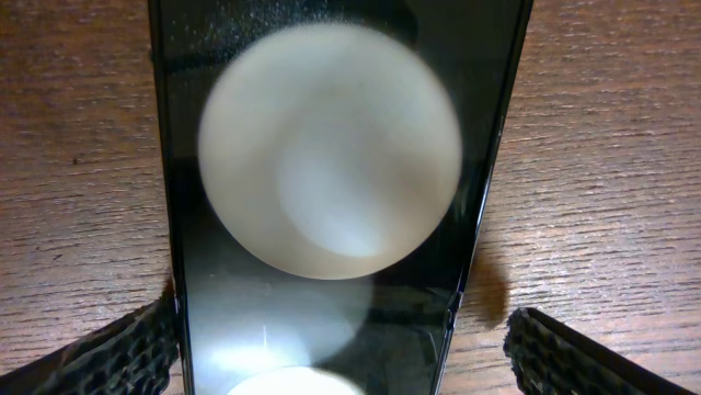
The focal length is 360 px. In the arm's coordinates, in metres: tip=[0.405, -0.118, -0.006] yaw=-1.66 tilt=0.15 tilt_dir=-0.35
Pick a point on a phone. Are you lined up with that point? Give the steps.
Phone: at (362, 329)
Where the gripper would land: (347, 319)
Error right in the image ≈ 0.004 m
Error up in the image ≈ -0.004 m
Image right, in the arm's axes = (cos(yaw), sin(yaw)) = (cos(-1.66), sin(-1.66)) = (-0.089, -0.996)
Image up, in the arm's axes = (-sin(yaw), cos(yaw)) = (0.996, -0.089)
Move = error right × image right + error up × image up = 0.004 × (-0.089, -0.996) + (-0.004) × (0.996, -0.089) = (-0.004, -0.004) m
Goal = tip + move = (0.405, -0.118) + (-0.004, -0.004) = (0.401, -0.122) m
Length of the move = √((-0.004)² + (-0.004)²) = 0.006 m
Lined up (within 0.02 m)? 0.006 < 0.02, so yes
